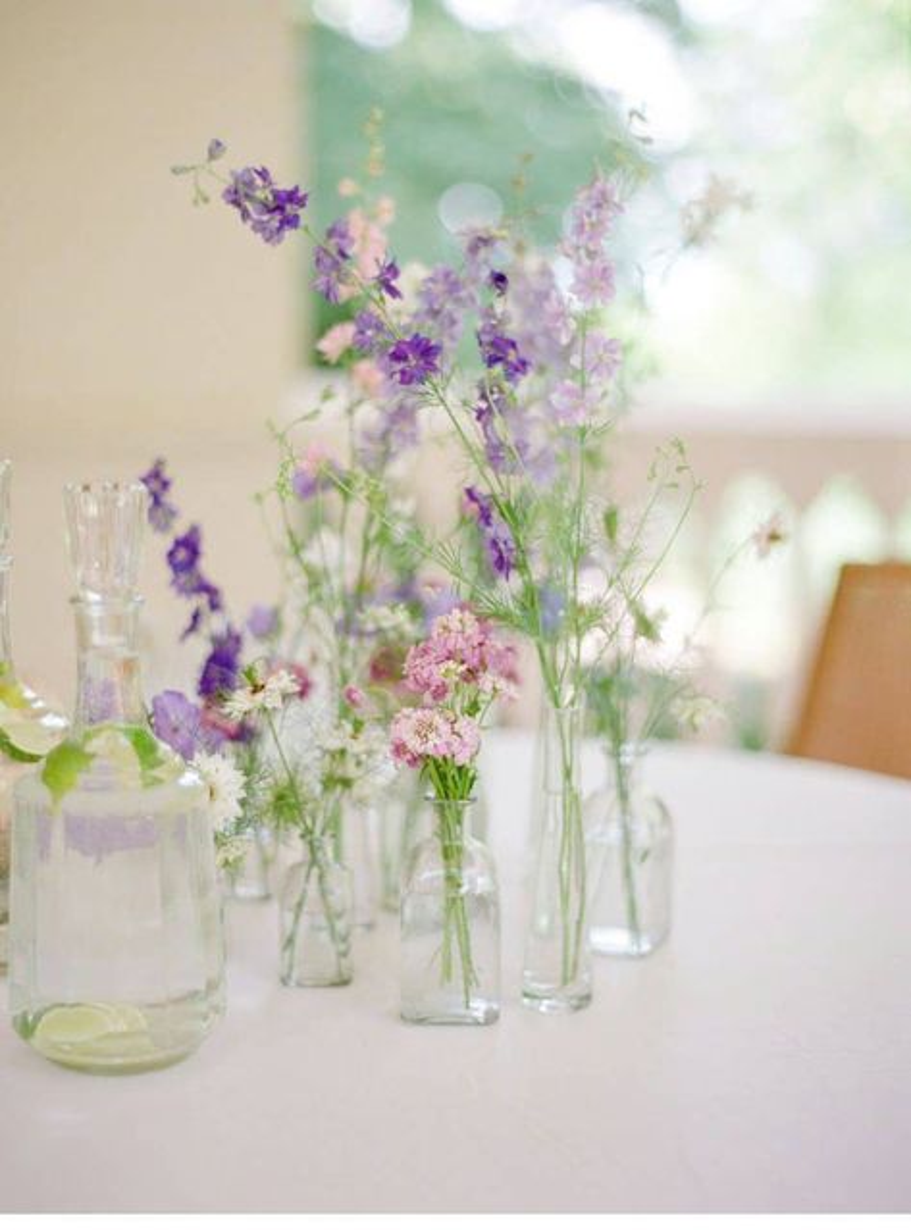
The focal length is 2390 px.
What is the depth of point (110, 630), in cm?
114.1
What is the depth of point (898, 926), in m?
1.428
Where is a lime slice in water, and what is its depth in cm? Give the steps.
Position in the image: (87, 1025)
Edge pixels: (35, 1030), (143, 1017)
Span in the image = sqrt((143 - 35)^2 + (1030 - 1017)^2) = 109 px
True span ≈ 5.2 cm
Distance from the camera = focal length * true span / span in the image = 2390 * 5.2 / 109 = 114.0 cm
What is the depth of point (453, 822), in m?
1.229
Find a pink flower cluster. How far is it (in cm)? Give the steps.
Position in the image: (461, 659)
Edge pixels: (405, 663), (515, 657)
Span in the image = sqrt((515 - 405)^2 + (663 - 657)^2) = 110 px
True span ≈ 5.5 cm
Distance from the camera = focal length * true span / span in the image = 2390 * 5.5 / 110 = 119.5 cm
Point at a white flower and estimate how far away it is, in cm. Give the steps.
Position in the image: (220, 786)
Edge pixels: (210, 753), (230, 822)
Span in the image = sqrt((230 - 210)^2 + (822 - 753)^2) = 72 px
True span ≈ 3.6 cm
Distance from the camera = focal length * true span / span in the image = 2390 * 3.6 / 72 = 119.5 cm
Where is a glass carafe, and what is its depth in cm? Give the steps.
Position in the image: (114, 842)
Edge pixels: (103, 484), (120, 1067)
Span in the image = sqrt((120 - 103)^2 + (1067 - 484)^2) = 583 px
True span ≈ 28.0 cm
Distance from the camera = focal length * true span / span in the image = 2390 * 28.0 / 583 = 114.8 cm
